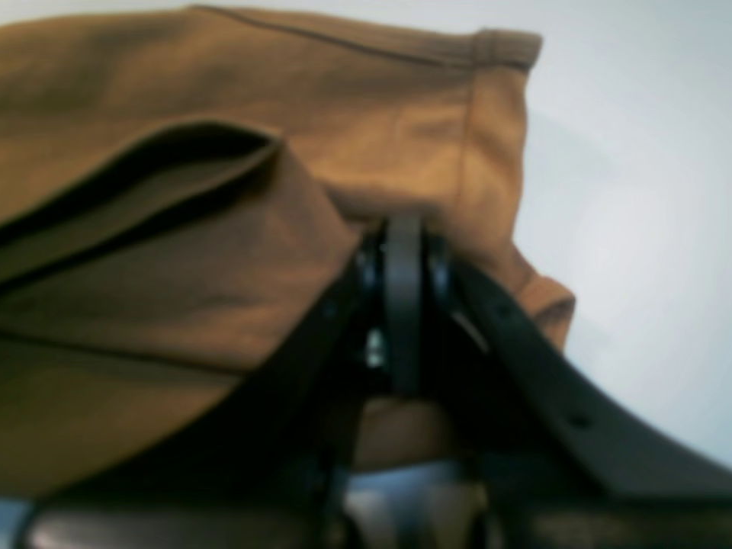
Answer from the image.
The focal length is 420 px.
(1) Camera-to-spot at 551,390 range, in cm? Just the number.
Solution: 6
(2) Camera-to-spot at 284,385 range, in cm? Just the number.
Solution: 7
(3) Camera-to-spot at 588,470 range, in cm? Just the number.
Solution: 5
(4) Camera-to-spot at 513,331 range, in cm? Just the number.
Solution: 7
(5) Camera-to-spot at 715,527 range, in cm? Just the number.
Solution: 3
(6) Camera-to-spot at 288,377 range, in cm? Just the number.
Solution: 7
